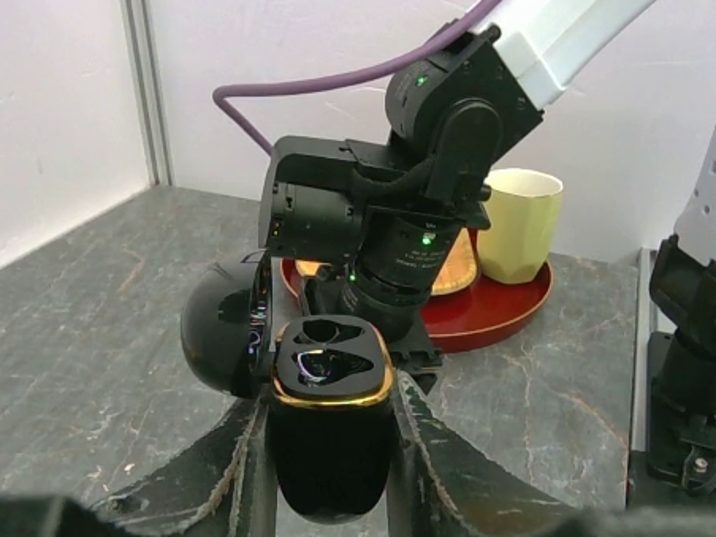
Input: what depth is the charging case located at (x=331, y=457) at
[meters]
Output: 0.119 meters
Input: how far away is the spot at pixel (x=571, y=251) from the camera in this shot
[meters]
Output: 0.826 meters
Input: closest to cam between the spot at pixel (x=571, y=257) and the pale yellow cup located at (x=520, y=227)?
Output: The pale yellow cup located at (x=520, y=227)
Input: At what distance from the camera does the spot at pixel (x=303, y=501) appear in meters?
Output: 0.122 meters
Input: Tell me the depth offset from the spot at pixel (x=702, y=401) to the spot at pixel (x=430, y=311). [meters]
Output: 0.164 meters
